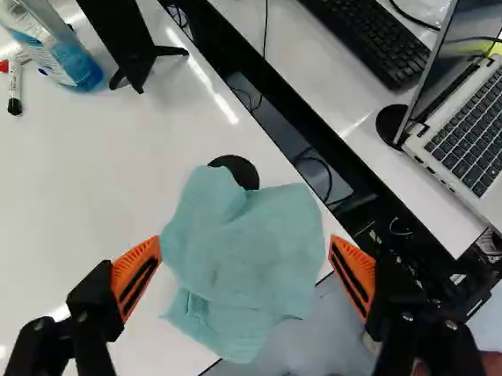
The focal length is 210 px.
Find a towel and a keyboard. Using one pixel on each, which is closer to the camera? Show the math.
Towel: pixel (244, 251), depth ≈ 24.7 cm
Keyboard: pixel (367, 28), depth ≈ 36.7 cm
Depths: 24.7 < 36.7
Closer: towel
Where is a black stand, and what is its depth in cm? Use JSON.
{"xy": [390, 116], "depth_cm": 34.7}
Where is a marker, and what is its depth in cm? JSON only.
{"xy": [14, 106], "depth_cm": 35.1}
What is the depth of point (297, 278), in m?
0.253
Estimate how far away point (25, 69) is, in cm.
39.0
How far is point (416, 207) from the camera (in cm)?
30.6
